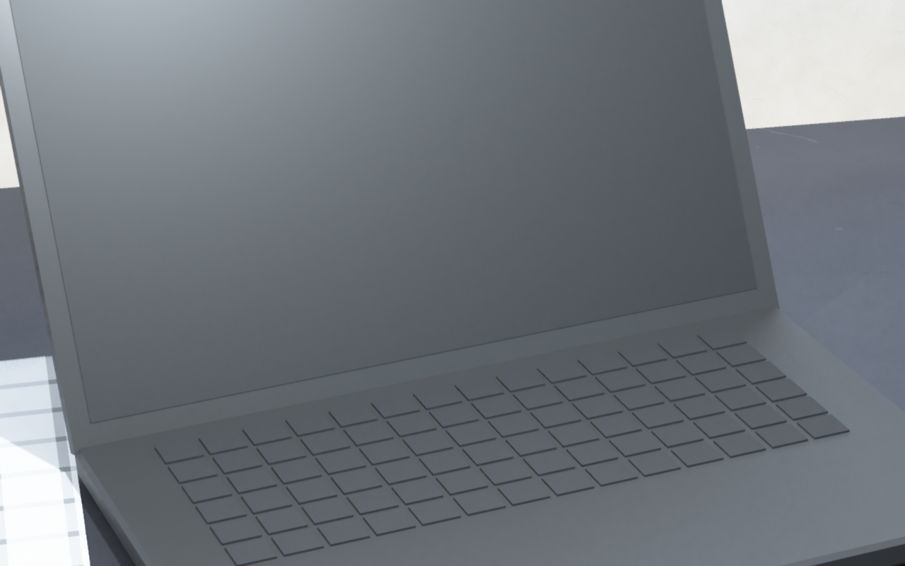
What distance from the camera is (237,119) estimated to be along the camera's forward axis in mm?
1344

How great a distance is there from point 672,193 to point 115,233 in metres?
0.251

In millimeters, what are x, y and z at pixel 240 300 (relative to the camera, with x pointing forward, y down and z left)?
(1341, 7, 89)

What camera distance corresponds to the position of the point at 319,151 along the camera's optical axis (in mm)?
1355

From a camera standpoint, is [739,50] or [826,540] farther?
[739,50]

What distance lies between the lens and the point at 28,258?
1535mm

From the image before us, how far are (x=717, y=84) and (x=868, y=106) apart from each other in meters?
0.371

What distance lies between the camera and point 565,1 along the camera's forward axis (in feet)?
4.571

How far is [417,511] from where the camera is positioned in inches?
49.32

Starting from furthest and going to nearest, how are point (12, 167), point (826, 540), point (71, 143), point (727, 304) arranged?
point (12, 167), point (727, 304), point (71, 143), point (826, 540)

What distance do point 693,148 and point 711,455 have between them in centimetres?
17.9

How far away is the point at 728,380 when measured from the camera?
1349 mm

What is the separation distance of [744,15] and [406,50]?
16.23 inches

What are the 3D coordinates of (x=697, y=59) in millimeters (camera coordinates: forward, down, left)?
(1412, -99, -109)

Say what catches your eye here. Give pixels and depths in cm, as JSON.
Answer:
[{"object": "laptop", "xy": [428, 289], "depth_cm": 136.8}]

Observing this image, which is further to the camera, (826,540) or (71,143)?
(71,143)

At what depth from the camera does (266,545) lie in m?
1.232

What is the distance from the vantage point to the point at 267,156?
1.347m
